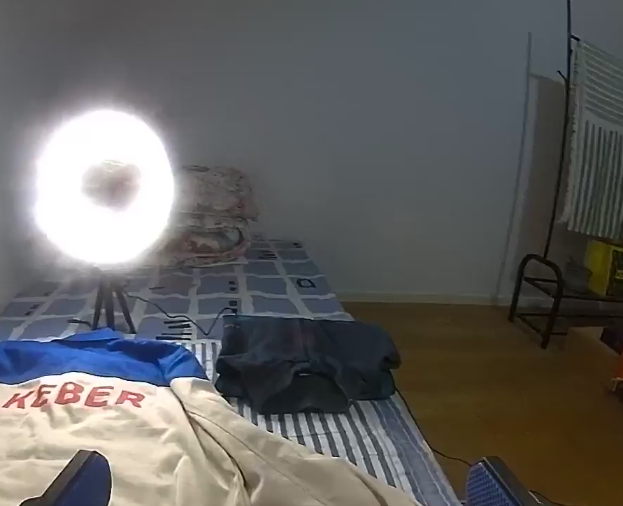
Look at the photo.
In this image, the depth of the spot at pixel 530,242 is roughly 2.156 m.
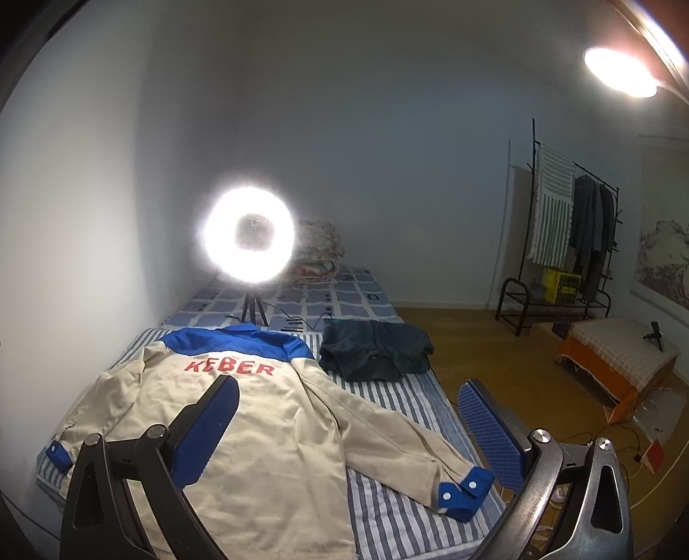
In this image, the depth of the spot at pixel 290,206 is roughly 1.711 m.
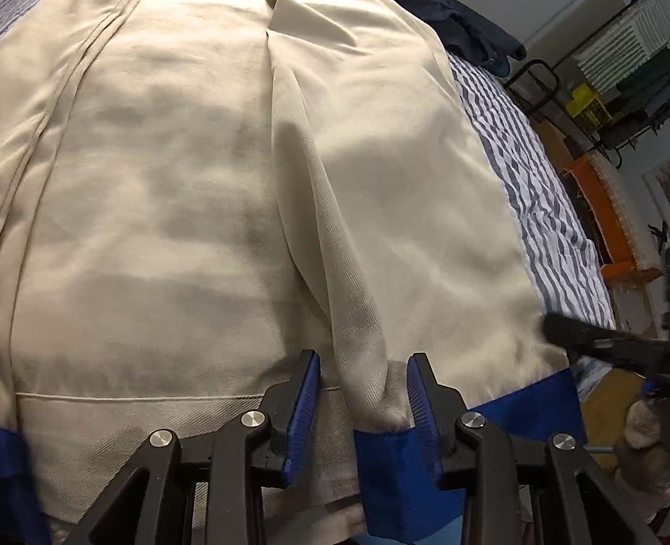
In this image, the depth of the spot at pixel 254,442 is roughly 0.071 m.
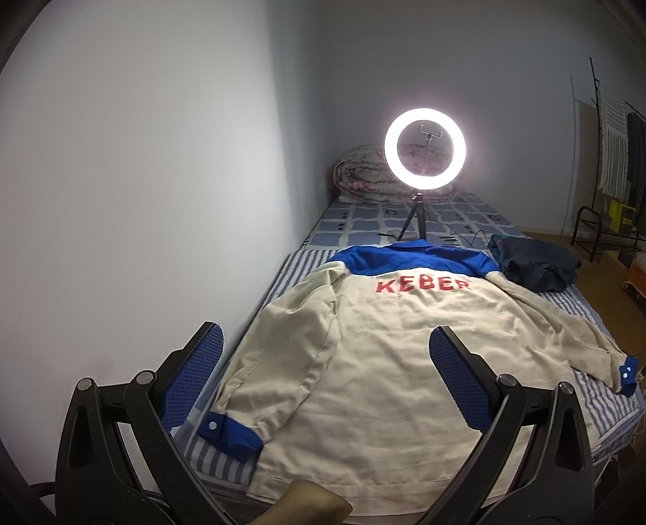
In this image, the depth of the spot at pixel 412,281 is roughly 0.577 m.
